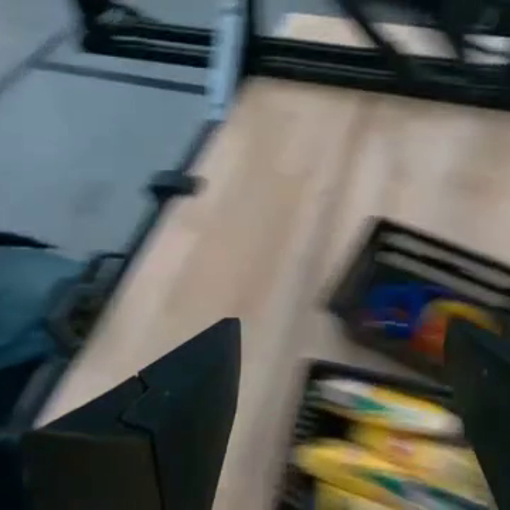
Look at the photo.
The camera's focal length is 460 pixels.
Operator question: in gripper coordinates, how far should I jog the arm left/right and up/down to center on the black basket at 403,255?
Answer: In the gripper's own frame, pointing the fingers straight at the black basket at 403,255 calls for a shift of 87 mm right and 93 mm down.
